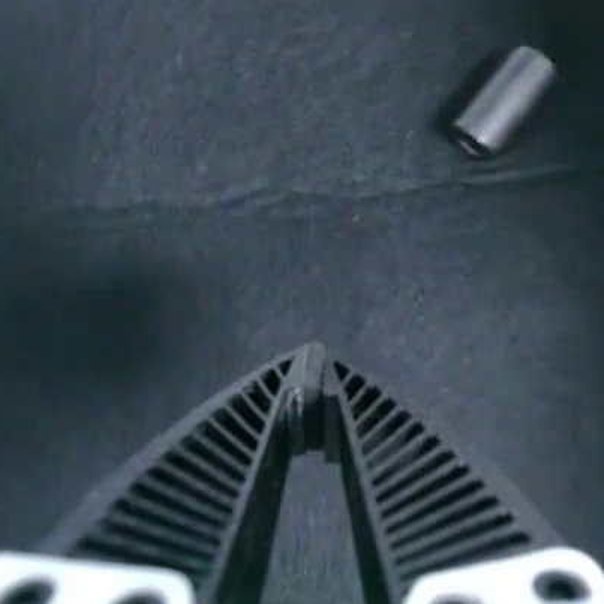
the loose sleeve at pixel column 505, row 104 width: 2cm
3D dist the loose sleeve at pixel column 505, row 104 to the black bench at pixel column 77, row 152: 14cm
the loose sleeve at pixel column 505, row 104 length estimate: 4cm
